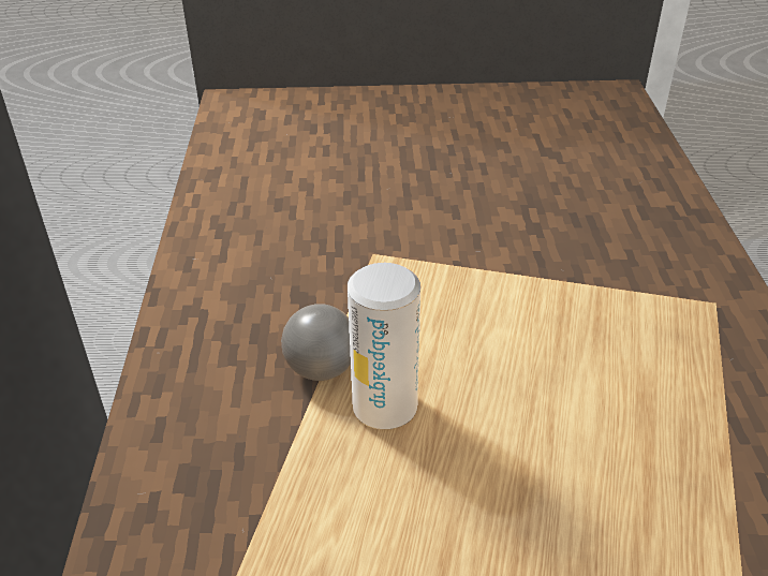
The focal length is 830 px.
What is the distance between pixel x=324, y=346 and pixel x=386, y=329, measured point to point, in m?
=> 0.09 metres.
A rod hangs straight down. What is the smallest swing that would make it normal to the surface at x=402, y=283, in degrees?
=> 0°.
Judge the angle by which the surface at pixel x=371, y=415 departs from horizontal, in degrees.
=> 90°.
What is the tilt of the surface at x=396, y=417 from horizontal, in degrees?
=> 90°.
